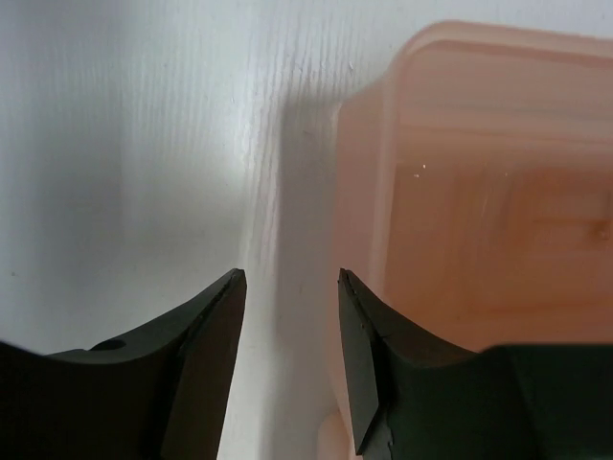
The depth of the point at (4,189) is 0.204 metres.
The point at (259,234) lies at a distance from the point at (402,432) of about 0.192 metres.
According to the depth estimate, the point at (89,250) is 0.222 metres from the camera.
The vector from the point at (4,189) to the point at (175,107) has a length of 0.103 metres.
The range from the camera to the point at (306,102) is 0.232 metres.
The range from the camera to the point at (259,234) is 0.245 metres.
